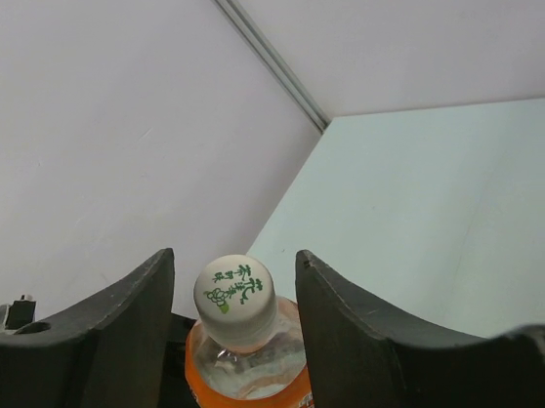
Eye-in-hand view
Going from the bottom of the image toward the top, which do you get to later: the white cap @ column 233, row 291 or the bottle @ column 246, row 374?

the white cap

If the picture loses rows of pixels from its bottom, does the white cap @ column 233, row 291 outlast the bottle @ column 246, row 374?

yes

